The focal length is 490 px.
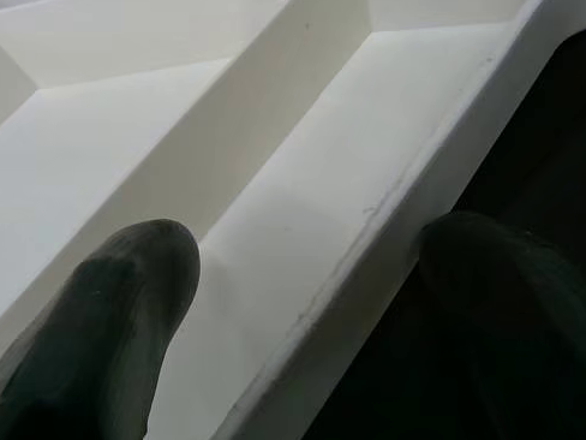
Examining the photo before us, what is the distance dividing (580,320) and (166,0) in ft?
0.547

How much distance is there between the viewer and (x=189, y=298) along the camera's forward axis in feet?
0.312

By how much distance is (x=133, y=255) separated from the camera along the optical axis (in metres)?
0.074

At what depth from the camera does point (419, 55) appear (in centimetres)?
15.1

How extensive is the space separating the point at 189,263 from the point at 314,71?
84mm

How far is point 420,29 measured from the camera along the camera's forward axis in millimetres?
159

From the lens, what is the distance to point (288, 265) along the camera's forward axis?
0.404 ft

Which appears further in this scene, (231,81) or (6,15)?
(6,15)

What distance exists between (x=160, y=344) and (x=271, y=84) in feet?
0.289

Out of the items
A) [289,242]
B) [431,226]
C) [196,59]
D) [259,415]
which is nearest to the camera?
[259,415]

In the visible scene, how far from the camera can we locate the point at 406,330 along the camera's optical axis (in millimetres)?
107

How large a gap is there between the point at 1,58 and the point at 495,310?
234 millimetres

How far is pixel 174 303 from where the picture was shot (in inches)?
3.38

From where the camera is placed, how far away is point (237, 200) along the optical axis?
14.2 centimetres

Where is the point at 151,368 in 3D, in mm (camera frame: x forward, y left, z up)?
(73, 21, -22)

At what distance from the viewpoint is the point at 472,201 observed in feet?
0.414

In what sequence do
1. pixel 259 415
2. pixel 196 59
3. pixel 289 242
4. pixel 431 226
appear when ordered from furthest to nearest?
pixel 196 59, pixel 289 242, pixel 431 226, pixel 259 415

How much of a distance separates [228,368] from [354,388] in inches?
1.07

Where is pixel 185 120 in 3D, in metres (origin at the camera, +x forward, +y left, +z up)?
(0.125, 0.028, 0.026)

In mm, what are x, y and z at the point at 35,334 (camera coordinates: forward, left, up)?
(60, 32, -14)

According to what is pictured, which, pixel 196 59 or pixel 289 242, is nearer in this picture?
pixel 289 242

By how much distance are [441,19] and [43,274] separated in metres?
0.136

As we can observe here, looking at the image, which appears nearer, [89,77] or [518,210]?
[518,210]
